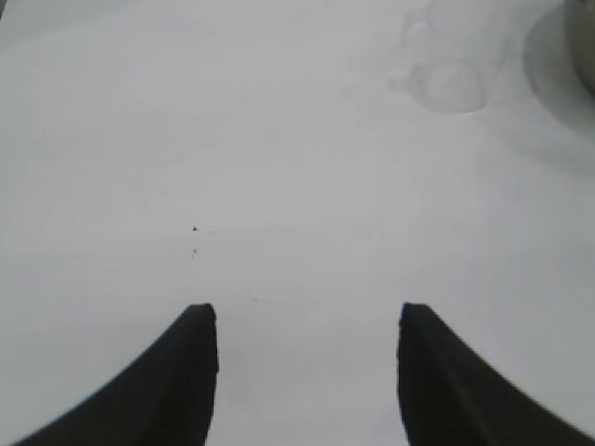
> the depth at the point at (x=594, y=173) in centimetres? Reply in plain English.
Roughly 41.9 centimetres from the viewpoint.
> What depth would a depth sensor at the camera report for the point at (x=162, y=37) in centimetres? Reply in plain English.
Its depth is about 54.0 centimetres.
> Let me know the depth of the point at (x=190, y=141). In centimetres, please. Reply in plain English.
It's roughly 46.6 centimetres from the lens.
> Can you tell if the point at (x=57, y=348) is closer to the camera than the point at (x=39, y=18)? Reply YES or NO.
YES
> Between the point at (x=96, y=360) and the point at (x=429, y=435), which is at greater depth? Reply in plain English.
The farther one is the point at (x=96, y=360).
